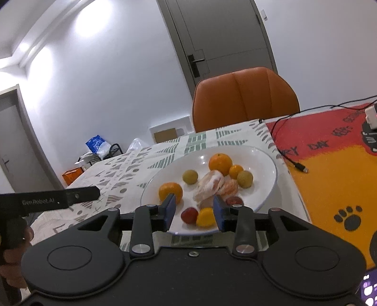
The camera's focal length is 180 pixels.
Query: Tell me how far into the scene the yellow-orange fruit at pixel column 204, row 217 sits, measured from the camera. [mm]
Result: Approx. 211 millimetres.
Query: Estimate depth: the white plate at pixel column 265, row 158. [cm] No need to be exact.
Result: Approx. 26 centimetres.
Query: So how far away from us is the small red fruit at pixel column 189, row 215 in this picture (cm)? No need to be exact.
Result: Approx. 22 centimetres.
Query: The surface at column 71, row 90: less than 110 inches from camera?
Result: Yes.
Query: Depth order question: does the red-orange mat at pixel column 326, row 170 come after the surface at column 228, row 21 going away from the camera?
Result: No.
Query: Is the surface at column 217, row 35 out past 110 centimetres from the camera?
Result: Yes.
